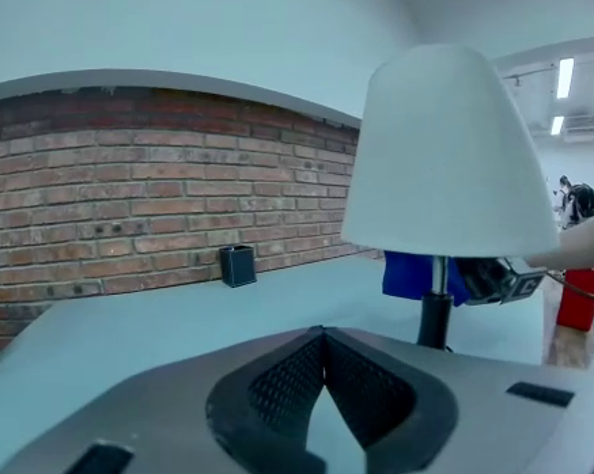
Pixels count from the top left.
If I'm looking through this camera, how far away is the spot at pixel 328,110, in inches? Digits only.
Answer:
30.9
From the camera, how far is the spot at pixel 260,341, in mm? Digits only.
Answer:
94
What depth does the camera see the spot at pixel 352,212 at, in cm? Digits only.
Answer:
17.4
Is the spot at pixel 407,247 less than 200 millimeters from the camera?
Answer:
Yes
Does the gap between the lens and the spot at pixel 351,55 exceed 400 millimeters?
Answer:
Yes
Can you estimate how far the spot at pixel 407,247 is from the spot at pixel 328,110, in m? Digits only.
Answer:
0.866
